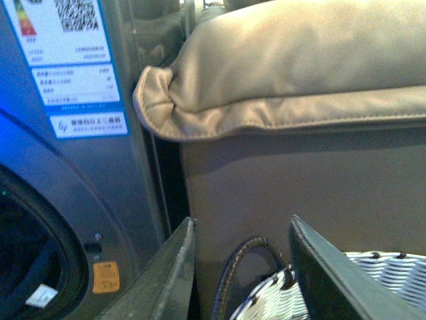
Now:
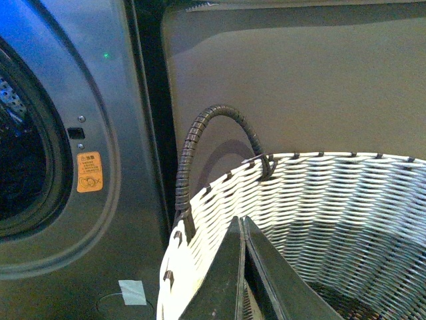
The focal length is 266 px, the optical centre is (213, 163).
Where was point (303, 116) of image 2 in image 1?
[324, 223]
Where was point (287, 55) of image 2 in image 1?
[311, 174]
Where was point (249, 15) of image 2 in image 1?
[272, 141]
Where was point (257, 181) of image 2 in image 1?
[278, 288]
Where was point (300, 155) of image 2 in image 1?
hidden
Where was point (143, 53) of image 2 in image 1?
[162, 178]
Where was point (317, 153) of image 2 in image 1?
hidden
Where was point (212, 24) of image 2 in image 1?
[234, 149]
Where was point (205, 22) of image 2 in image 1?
[226, 148]
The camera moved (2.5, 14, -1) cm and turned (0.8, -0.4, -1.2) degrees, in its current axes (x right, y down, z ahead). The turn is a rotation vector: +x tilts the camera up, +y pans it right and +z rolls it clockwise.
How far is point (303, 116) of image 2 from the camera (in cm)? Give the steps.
In image 1: (324, 223)
Lens distortion: small
Corrected for the turn = (324, 223) rotated by (-0.8, 0.4, 1.2) degrees = (325, 229)
Disparity in y = 229 - 116 = 113 px
Pixels from centre = 229 - 163 = 66 px
Depth = (focal length * move down - pixels from centre * move ahead) / disparity = (266 * 14 - 66 * (-1)) / 113 = (3724 - (-66)) / 113 = 3790 / 113 = 33.5 cm
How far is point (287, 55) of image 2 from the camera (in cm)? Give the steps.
In image 1: (311, 174)
Lens distortion: small
Corrected for the turn = (311, 174) rotated by (-0.8, 0.4, 1.2) degrees = (313, 180)
Disparity in y = 180 - 55 = 125 px
Pixels from centre = 180 - 163 = 17 px
Depth = (focal length * move down - pixels from centre * move ahead) / disparity = (266 * 14 - 17 * (-1)) / 125 = (3724 - (-17)) / 125 = 3741 / 125 = 29.9 cm
